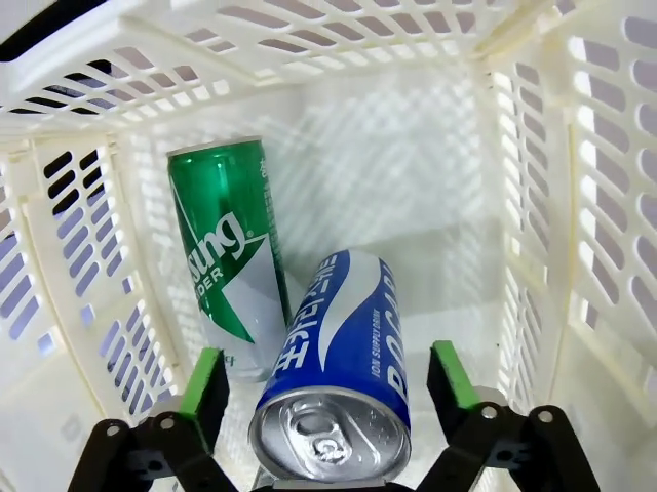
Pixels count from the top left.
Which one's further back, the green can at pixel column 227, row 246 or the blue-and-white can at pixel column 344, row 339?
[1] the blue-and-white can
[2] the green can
2
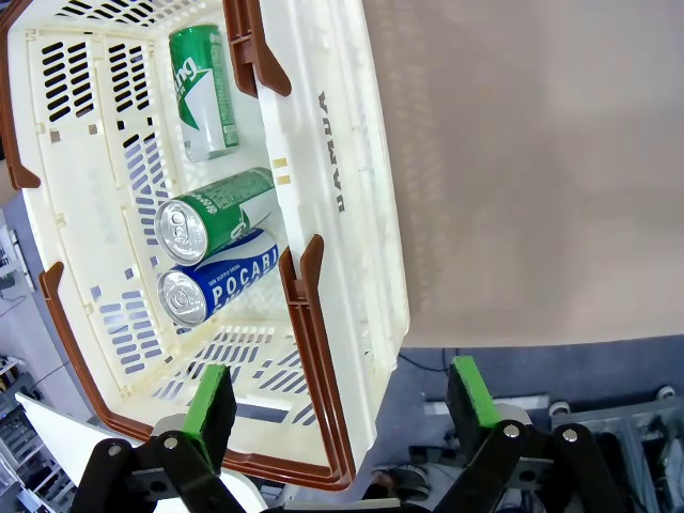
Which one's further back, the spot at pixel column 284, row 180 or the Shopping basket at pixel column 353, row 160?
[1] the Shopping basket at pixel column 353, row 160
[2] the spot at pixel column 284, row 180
1
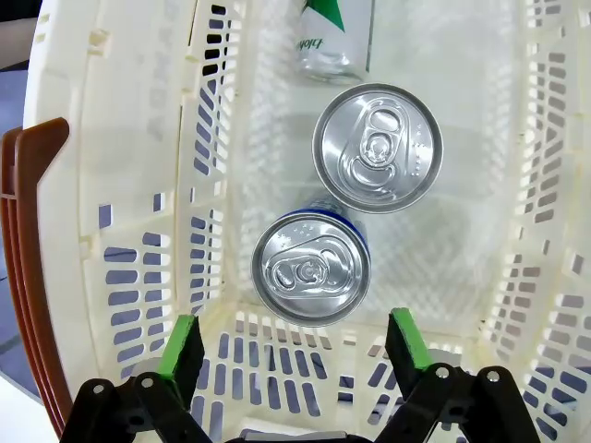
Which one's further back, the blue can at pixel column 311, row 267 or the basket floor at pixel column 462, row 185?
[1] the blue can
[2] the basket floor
2
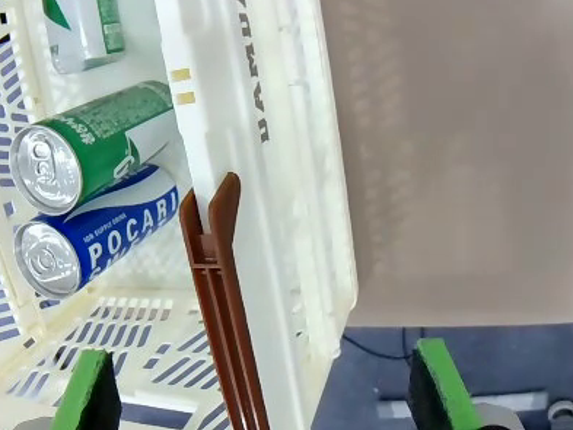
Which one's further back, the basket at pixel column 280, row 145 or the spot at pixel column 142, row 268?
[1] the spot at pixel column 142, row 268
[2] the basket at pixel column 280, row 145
1
